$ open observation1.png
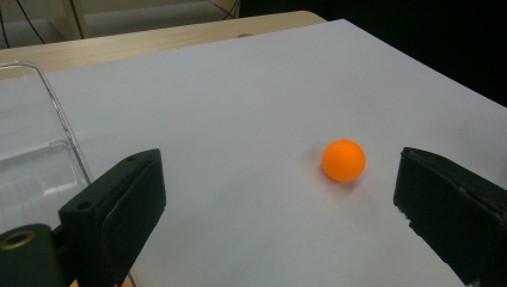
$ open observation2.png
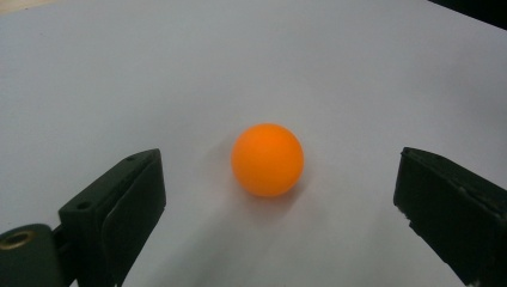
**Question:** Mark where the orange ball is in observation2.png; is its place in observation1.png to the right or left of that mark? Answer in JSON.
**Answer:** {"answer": "right"}

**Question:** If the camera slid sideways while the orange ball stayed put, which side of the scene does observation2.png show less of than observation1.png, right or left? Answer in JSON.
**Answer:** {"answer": "left"}

